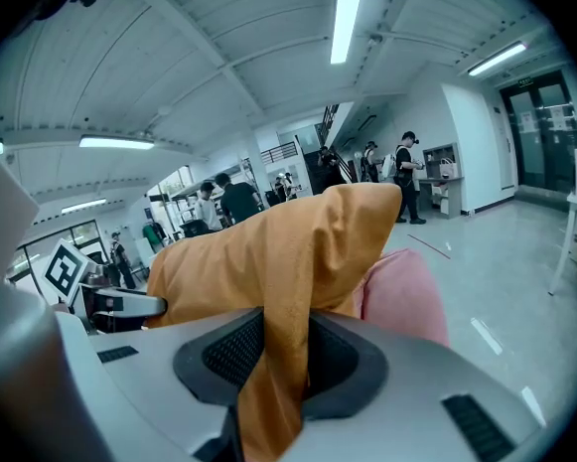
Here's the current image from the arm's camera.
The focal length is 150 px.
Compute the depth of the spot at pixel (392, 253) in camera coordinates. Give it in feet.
0.9 feet
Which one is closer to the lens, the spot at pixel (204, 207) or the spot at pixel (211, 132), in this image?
the spot at pixel (204, 207)
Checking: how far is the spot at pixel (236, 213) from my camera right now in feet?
5.7 feet
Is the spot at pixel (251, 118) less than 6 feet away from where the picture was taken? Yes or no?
no
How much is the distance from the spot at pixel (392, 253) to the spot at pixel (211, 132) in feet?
12.3 feet
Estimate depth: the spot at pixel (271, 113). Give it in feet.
8.4 feet
